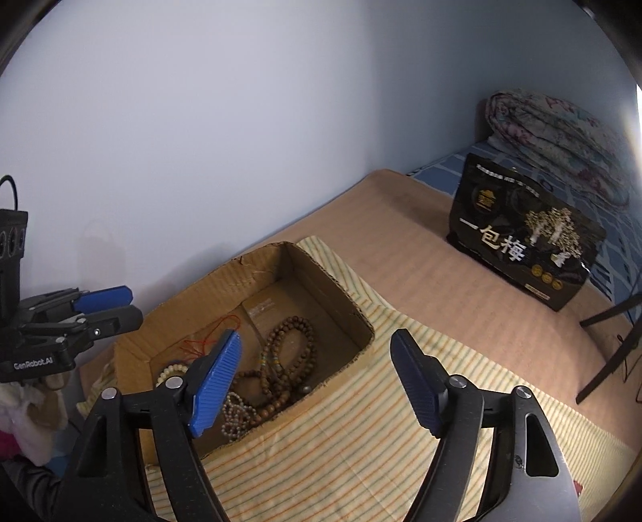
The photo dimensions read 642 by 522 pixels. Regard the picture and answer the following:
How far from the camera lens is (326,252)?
1.173 feet

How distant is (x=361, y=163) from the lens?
1.543ft

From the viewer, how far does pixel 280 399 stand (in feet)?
0.667

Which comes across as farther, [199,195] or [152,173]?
[199,195]

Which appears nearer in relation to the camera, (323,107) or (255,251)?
(255,251)

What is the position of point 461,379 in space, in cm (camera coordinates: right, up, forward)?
(5.1, -4.0, 6.9)

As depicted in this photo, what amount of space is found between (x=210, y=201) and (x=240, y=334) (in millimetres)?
192

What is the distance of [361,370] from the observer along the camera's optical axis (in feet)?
0.767

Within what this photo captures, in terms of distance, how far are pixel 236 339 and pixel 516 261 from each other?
353 mm

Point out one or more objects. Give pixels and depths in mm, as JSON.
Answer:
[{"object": "brown beads", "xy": [289, 353], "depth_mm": 247}]

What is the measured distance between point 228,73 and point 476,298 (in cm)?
44.3

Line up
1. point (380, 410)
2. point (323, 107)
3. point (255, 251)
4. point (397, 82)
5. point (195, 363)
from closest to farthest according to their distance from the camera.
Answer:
point (195, 363)
point (380, 410)
point (255, 251)
point (323, 107)
point (397, 82)

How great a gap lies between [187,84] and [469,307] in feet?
1.492

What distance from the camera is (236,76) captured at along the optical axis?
0.244 metres

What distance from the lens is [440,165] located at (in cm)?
60.2

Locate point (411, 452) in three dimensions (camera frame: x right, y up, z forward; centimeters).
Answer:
(8.8, -17.1, 16.7)

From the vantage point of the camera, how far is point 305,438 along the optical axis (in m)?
0.193

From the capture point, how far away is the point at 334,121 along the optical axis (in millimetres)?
377
